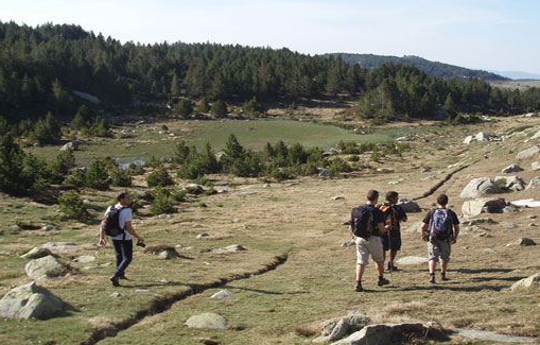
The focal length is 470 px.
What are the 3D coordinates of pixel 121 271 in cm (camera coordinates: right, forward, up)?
(-425, 1350, -284)

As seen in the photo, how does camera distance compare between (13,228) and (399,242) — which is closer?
(399,242)

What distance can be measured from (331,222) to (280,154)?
122ft

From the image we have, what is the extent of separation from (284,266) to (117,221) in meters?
6.98

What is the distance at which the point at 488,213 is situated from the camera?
77.4ft

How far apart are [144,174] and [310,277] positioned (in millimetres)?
46210

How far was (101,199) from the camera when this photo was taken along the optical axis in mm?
36211

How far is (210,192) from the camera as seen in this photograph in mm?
43872

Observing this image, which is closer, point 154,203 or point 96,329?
point 96,329

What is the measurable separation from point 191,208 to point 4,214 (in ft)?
42.0

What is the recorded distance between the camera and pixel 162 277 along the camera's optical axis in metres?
14.8

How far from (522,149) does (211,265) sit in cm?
4042

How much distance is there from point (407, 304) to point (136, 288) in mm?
7447

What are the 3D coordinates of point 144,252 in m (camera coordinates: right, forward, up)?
(-4.97, 18.70, -3.17)

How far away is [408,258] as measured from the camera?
54.6 feet

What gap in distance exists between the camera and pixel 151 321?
10860 millimetres

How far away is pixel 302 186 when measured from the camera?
48350mm

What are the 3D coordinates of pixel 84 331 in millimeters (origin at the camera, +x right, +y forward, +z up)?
(-3896, 9869, -3350)

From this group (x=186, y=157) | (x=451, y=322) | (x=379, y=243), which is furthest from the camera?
(x=186, y=157)

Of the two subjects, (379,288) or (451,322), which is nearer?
(451,322)

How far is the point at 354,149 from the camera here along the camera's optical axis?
73905 mm

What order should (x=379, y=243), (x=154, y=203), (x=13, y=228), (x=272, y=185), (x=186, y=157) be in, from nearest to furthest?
1. (x=379, y=243)
2. (x=13, y=228)
3. (x=154, y=203)
4. (x=272, y=185)
5. (x=186, y=157)

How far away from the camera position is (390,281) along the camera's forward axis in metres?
13.9
